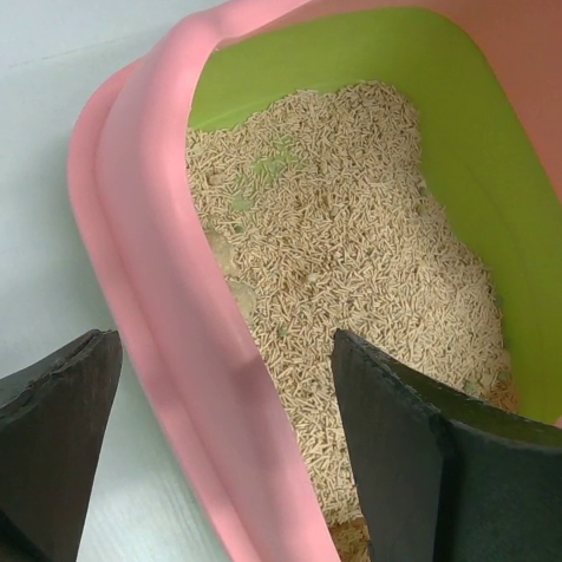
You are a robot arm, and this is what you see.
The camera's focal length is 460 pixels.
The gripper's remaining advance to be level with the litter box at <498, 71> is 18.5 centimeters.
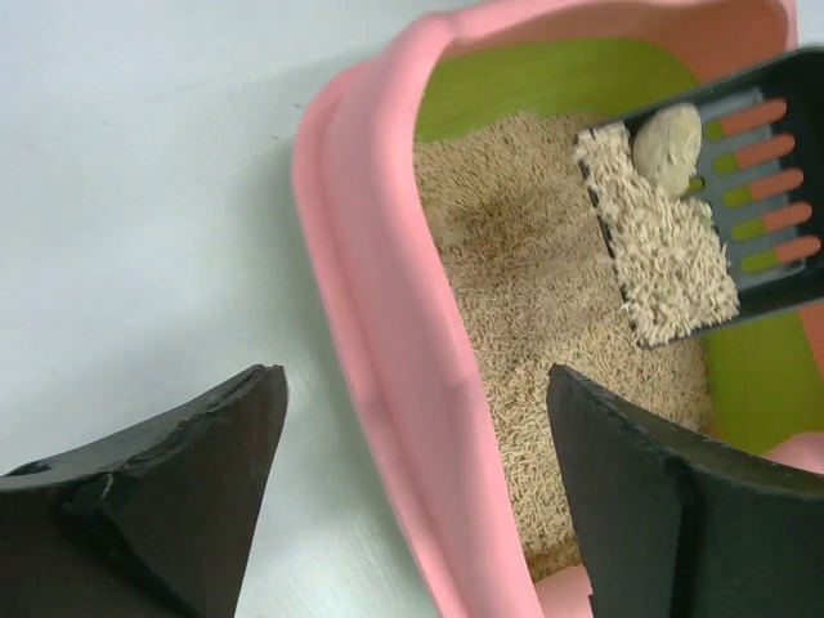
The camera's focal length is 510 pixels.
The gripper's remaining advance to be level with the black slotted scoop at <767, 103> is 12.1 centimeters.
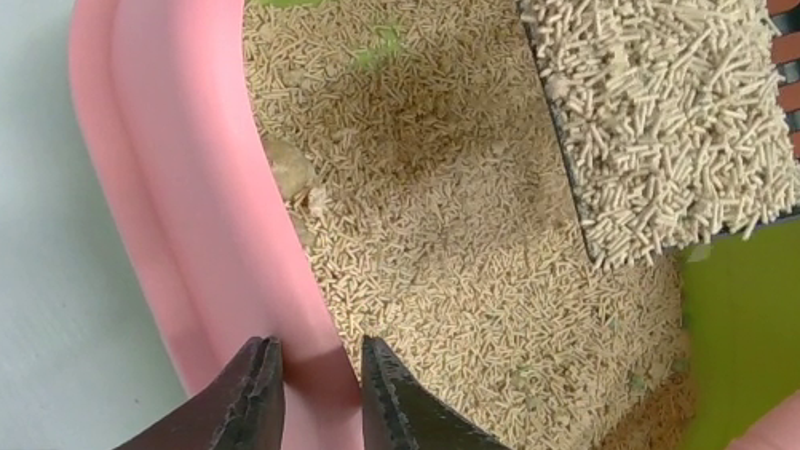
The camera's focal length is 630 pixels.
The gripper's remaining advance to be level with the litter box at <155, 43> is 4.1 centimeters.
